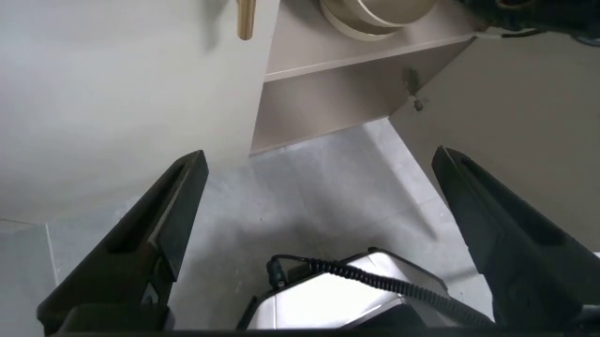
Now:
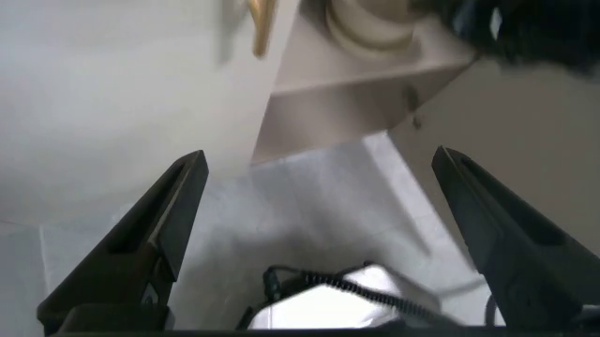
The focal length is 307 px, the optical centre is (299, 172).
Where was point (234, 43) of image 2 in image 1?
[220, 28]
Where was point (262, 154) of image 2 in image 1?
[261, 144]
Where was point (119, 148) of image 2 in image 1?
[114, 142]
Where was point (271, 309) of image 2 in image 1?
[275, 298]
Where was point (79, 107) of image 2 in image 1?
[67, 101]
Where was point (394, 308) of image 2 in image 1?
[399, 293]
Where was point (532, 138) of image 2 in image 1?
[537, 115]
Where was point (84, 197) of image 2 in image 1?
[85, 193]
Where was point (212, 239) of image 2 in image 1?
[216, 230]
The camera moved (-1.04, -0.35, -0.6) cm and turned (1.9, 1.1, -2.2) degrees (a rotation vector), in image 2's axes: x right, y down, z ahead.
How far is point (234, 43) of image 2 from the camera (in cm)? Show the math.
In image 1: (220, 28)
Lens distortion: small
Without the rotation = (220, 28) rotated by (-1.9, -1.1, 2.2) degrees = (220, 37)
Parallax in x = 220 - 234 = -14 px
Pixels from centre = 220 - 299 = -79 px
Depth = (focal length · move right - pixels from centre · move ahead) / parallax = (307 · (-1.04) - (-79) · (-0.6)) / (-14) = (-319.28 - 47.4) / (-14) = -366.68 / (-14) = 26.2 cm
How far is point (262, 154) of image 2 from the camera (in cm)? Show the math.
In image 1: (261, 144)
Lens distortion: small
Without the rotation = (261, 144) rotated by (-1.9, -1.1, 2.2) degrees = (256, 153)
Parallax in x = 256 - 262 = -6 px, too small to triangulate
Depth by eye ≈ 65.2 cm
